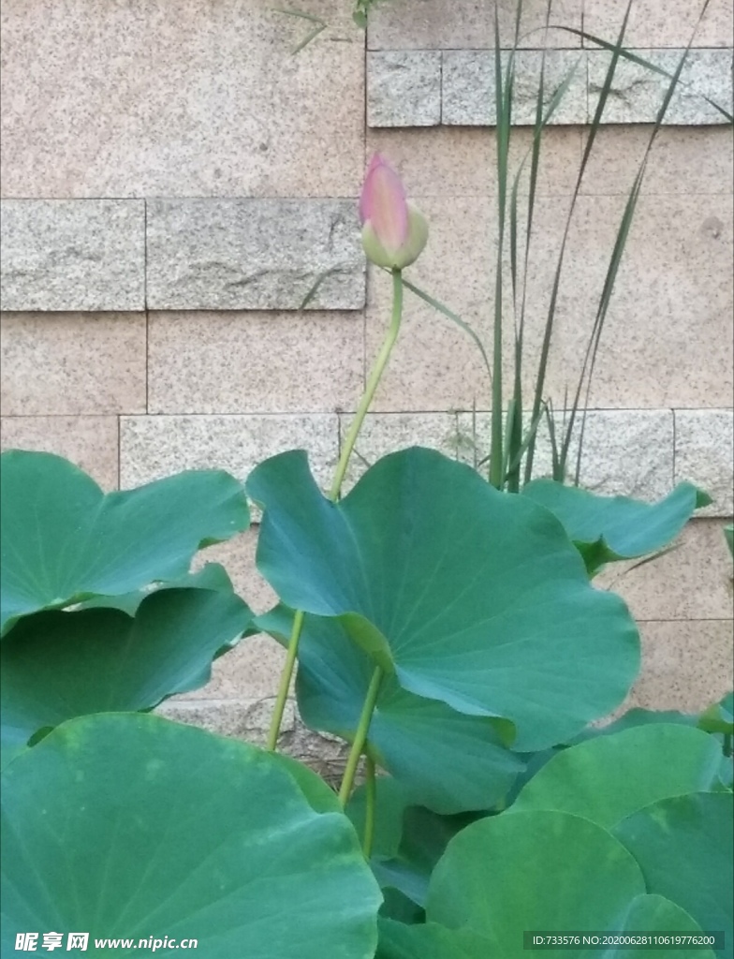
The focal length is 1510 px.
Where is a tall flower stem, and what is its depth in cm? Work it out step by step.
Location: (336, 492)
Edge pixels: (268, 745), (402, 273)
Apparent span = sqrt((402 - 268)^2 + (745 - 273)^2) = 491 px
Physical span ≈ 54.1 cm
Depth = focal length * physical span / apparent span = 1510 * 54.1 / 491 = 166.4 cm
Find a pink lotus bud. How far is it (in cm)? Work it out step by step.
Location: (389, 218)
Edge pixels: (374, 154), (402, 269)
Apparent span = sqrt((402 - 374)^2 + (269 - 154)^2) = 118 px
Physical span ≈ 13.4 cm
Depth = focal length * physical span / apparent span = 1510 * 13.4 / 118 = 171.5 cm
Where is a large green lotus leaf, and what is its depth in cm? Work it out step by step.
Location: (451, 589)
Edge pixels: (250, 477), (626, 689)
Apparent span = sqrt((626 - 250)^2 + (689 - 477)^2) = 432 px
Physical span ≈ 47.8 cm
Depth = focal length * physical span / apparent span = 1510 * 47.8 / 432 = 167.1 cm
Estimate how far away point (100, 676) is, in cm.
174.0
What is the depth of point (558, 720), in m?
1.569
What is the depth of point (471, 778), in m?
1.626
